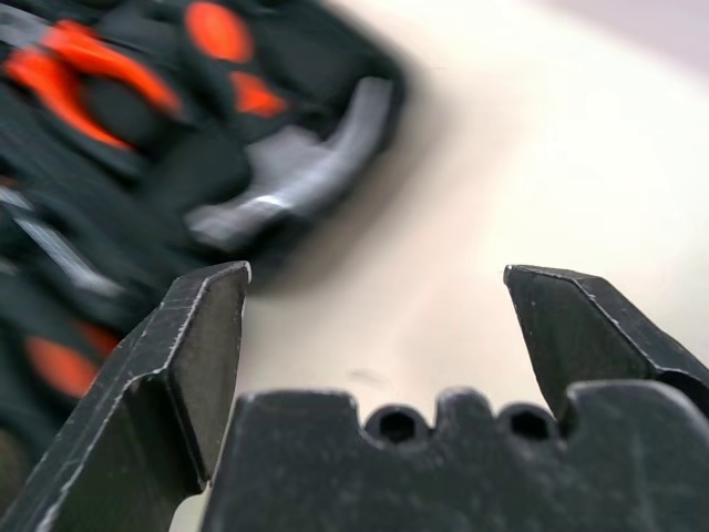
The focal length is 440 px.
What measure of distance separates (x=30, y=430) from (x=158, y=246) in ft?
0.27

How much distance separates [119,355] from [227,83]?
0.580ft

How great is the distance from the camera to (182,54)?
213 millimetres

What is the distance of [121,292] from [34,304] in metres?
0.04

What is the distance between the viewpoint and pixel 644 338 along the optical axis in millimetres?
63

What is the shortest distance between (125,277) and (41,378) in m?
0.05

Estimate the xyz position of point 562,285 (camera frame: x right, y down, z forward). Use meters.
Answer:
(0.039, 0.004, 0.080)

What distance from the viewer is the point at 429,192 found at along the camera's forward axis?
20.1 centimetres

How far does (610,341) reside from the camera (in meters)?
0.07

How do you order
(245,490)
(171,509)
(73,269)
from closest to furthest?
(245,490), (171,509), (73,269)

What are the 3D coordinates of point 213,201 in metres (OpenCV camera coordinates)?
(-0.059, -0.026, 0.189)

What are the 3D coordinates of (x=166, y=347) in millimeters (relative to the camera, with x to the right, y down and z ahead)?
(-26, 12, 61)

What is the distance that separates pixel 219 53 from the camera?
0.21 m

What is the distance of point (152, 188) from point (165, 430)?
0.16 metres

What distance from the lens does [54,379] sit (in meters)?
0.17

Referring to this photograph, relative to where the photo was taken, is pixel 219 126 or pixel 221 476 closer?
pixel 221 476

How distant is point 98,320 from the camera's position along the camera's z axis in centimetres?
17.6

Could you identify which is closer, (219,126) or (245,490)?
(245,490)

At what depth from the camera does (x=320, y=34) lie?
0.21 meters

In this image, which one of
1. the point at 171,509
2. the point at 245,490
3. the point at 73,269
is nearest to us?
the point at 245,490

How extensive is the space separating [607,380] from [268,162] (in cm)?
16.2

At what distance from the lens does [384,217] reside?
0.651 feet
